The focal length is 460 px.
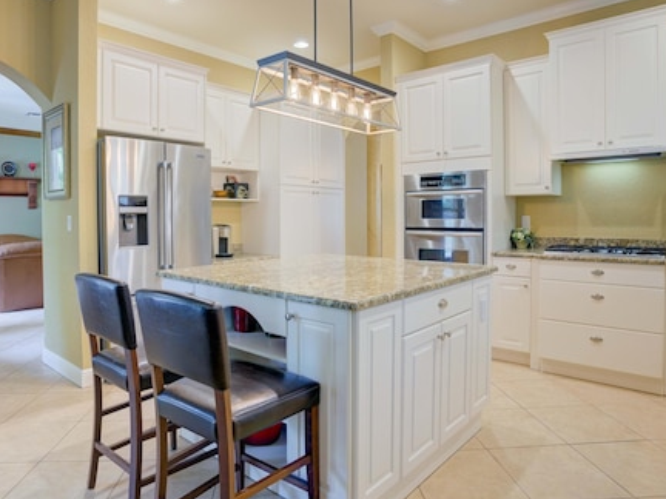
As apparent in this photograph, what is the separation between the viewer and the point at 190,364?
1391 millimetres

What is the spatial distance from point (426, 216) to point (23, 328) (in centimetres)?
430

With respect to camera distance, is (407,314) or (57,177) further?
(57,177)

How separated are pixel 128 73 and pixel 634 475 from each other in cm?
392

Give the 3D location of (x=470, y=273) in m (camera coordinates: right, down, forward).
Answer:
(0.67, 0.11, 2.33)

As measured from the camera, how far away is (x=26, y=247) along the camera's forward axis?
5553 mm

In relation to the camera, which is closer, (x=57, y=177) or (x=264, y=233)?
(x=57, y=177)

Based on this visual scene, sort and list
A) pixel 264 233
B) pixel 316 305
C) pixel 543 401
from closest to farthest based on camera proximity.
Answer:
pixel 316 305 < pixel 543 401 < pixel 264 233

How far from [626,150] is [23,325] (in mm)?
5883

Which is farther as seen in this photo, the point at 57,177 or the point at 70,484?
the point at 57,177

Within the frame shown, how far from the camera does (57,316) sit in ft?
11.3

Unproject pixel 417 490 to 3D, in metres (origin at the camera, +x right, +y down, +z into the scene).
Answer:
(0.36, 1.05, 2.11)

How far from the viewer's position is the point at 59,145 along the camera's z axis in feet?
10.6

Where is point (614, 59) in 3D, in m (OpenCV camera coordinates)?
(2.03, -1.39, 3.40)

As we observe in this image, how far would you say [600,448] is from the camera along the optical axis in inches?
99.4

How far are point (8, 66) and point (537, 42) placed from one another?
4.21m

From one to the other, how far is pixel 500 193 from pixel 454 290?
1.95 metres

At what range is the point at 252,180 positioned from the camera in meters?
4.73

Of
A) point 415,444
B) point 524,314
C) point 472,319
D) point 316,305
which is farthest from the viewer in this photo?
point 524,314

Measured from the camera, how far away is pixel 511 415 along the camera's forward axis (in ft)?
9.56

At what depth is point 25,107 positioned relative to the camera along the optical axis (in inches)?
261

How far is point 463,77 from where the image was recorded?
151 inches

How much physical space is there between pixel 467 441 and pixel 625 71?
280 centimetres
